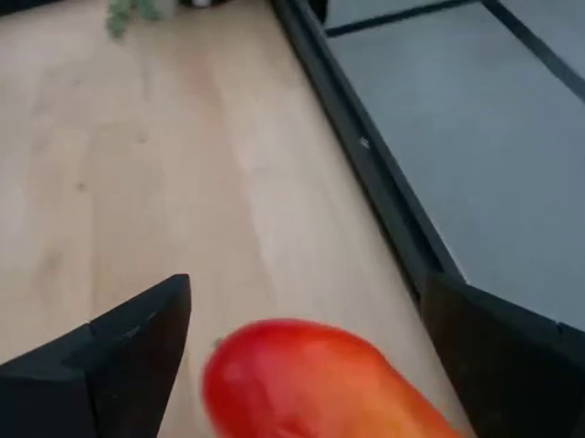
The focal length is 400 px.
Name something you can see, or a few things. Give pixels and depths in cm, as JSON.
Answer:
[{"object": "mango", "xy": [316, 377], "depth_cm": 12.7}]

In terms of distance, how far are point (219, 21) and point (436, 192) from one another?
1021mm

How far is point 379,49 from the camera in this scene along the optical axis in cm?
163.3

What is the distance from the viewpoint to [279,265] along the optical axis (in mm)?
208

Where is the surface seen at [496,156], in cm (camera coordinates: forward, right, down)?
(128.9, 64.6, -19.9)

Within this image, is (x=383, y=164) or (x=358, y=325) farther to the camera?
(x=383, y=164)

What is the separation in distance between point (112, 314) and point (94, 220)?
0.588 ft

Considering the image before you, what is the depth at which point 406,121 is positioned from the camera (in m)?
1.397

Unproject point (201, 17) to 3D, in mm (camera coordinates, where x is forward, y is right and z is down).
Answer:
(348, -82, -181)

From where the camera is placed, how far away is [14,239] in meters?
0.229

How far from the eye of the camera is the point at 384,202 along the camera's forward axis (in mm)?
211

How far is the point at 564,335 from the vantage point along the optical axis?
0.232 feet

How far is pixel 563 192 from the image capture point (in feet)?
3.939

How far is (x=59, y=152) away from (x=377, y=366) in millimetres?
255

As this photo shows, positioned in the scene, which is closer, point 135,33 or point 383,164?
point 383,164

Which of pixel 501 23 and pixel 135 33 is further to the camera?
pixel 501 23

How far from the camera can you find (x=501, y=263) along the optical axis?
3.570 ft

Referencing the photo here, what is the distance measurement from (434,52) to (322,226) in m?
1.618
